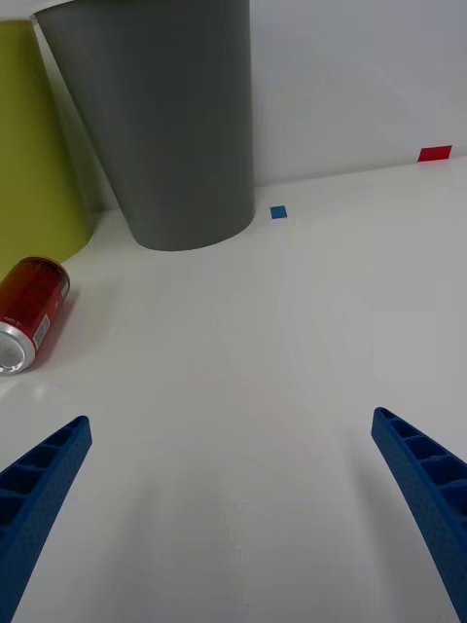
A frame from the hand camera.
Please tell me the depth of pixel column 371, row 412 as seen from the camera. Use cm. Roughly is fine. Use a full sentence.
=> The camera sees pixel column 371, row 412 at a depth of 23 centimetres.
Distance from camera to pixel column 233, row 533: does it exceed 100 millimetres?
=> Yes
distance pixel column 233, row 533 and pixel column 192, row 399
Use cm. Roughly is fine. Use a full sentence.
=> In the real scene, pixel column 233, row 533 and pixel column 192, row 399 are separated by 9 centimetres, point to point.
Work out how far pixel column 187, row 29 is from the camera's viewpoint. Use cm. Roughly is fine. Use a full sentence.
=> In this image, the depth of pixel column 187, row 29 is roughly 30 centimetres.
